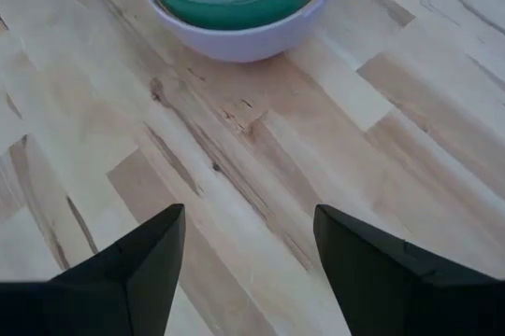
- the white bowl at <243, 46> forward separation from the fingertips along the gripper's pointing direction: 16.9 centimetres
- wrist cam up-down from the gripper's centerline to the white bowl at <243, 46>: up: 6.3 centimetres
